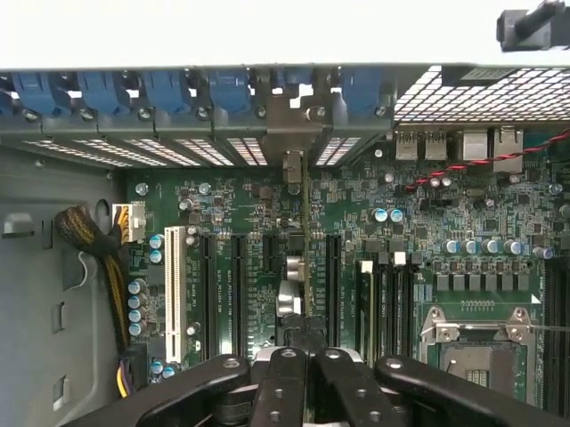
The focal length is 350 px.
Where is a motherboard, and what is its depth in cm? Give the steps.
Pixel: (428, 273)
Edges: (130, 253), (544, 278)
Apparent span = √((544 − 130)² + (278 − 253)²) = 415 px
True span ≈ 27.3 cm
Depth = focal length × true span / apparent span = 350 × 27.3 / 415 = 23.0 cm
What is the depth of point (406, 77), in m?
0.12
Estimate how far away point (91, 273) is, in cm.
18.9
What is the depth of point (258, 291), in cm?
23.1
